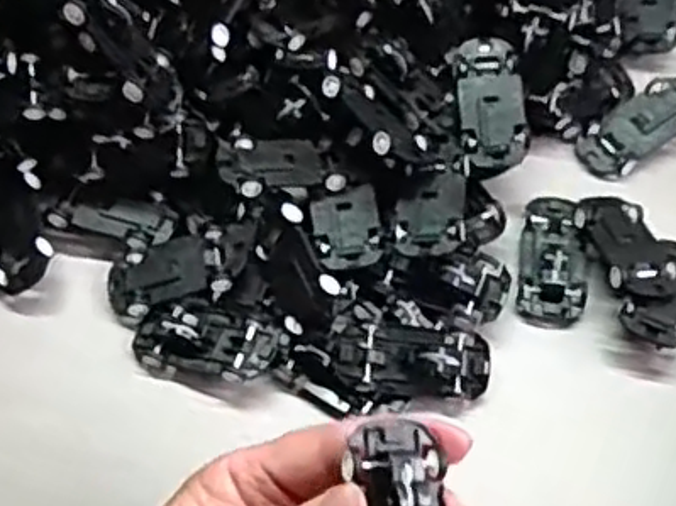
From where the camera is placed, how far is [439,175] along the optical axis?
42.4cm

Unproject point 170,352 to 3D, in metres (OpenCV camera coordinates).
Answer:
(-0.072, 0.043, 0.410)

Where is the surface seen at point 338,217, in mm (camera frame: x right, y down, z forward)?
(0, -16, 423)

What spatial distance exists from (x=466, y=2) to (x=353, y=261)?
0.145 m

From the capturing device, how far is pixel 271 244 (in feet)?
1.355

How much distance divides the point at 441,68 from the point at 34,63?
0.610ft

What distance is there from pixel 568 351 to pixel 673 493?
0.073 metres

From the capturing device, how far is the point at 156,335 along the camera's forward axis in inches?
16.27

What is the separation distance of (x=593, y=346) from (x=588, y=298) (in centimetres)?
2.1

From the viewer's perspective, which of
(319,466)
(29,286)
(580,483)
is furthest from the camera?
(29,286)

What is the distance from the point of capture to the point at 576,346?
411 mm

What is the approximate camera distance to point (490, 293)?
40.9 cm

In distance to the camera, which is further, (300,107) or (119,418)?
(300,107)

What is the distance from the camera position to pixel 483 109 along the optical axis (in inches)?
17.35

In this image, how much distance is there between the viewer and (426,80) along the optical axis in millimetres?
451

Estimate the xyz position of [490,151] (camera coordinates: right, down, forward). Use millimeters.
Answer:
(70, -46, 435)

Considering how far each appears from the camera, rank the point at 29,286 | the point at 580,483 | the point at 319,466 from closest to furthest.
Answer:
the point at 319,466 → the point at 580,483 → the point at 29,286

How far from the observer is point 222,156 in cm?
42.9

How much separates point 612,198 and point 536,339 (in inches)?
3.15

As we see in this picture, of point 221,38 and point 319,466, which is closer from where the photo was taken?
point 319,466

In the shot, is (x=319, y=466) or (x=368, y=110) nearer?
(x=319, y=466)

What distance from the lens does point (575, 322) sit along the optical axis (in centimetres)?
41.5
